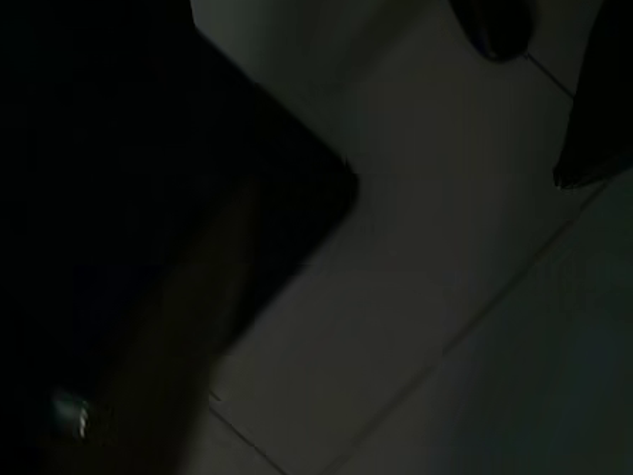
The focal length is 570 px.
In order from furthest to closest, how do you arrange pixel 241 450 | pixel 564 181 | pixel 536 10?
1. pixel 241 450
2. pixel 536 10
3. pixel 564 181

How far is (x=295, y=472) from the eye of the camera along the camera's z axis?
68.2cm

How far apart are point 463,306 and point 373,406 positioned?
0.16 metres

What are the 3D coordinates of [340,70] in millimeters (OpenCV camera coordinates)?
(27, -182, 620)

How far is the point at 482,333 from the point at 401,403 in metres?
0.12

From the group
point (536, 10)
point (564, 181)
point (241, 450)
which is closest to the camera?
point (564, 181)

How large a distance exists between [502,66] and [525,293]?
24.7 cm

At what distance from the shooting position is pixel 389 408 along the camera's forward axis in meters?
0.65

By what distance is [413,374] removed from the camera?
2.114 feet

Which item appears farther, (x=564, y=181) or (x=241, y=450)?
(x=241, y=450)

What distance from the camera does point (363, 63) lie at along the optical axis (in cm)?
61.6

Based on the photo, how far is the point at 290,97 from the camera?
62.4 centimetres

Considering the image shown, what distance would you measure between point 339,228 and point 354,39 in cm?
20.5

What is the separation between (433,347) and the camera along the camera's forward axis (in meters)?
0.64

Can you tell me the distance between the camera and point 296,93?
0.62m

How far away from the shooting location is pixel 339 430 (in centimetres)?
66.6

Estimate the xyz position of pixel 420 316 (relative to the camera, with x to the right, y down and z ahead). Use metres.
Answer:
(0.118, 0.089, 0.635)

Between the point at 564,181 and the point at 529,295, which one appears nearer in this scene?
the point at 564,181

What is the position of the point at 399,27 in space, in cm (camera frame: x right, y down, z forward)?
(8.9, -22.4, 60.7)

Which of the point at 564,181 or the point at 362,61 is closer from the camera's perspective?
the point at 564,181

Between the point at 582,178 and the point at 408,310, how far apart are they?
0.55m

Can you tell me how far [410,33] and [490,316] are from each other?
0.32m

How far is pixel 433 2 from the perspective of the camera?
599 mm
